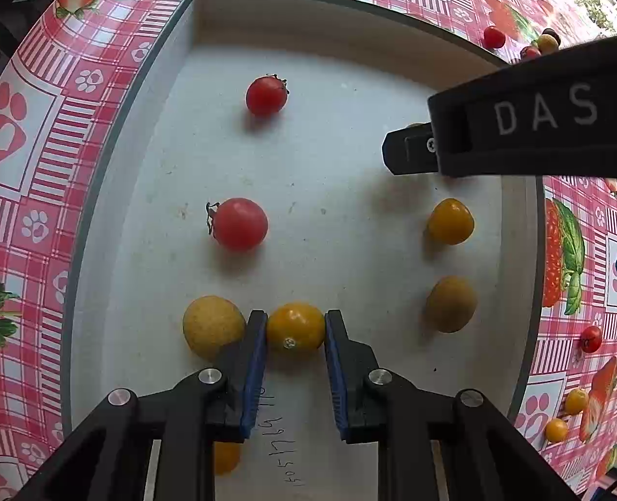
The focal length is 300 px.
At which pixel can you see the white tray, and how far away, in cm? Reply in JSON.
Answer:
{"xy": [133, 182], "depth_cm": 12.9}

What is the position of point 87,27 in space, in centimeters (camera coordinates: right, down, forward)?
(-14.5, -14.7, 11.6)

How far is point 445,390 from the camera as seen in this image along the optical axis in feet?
0.448

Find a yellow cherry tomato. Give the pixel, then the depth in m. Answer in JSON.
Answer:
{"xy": [295, 327], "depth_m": 0.107}

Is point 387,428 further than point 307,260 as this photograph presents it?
No

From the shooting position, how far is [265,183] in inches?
5.39

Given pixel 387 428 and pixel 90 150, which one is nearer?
pixel 387 428

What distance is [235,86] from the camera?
14.1 centimetres

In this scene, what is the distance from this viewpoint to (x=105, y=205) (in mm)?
110

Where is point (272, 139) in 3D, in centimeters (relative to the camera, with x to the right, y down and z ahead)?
(-1.8, -5.4, 14.0)

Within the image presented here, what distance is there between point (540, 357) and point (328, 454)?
0.152 meters

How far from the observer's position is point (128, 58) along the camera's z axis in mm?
136

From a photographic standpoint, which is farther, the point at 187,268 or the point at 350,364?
the point at 187,268

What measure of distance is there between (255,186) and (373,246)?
0.203 ft

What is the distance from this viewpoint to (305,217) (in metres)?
0.137

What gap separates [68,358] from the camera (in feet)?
0.298

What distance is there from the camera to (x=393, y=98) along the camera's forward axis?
152mm

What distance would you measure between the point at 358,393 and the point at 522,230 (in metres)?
0.128

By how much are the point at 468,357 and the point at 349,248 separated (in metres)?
0.090
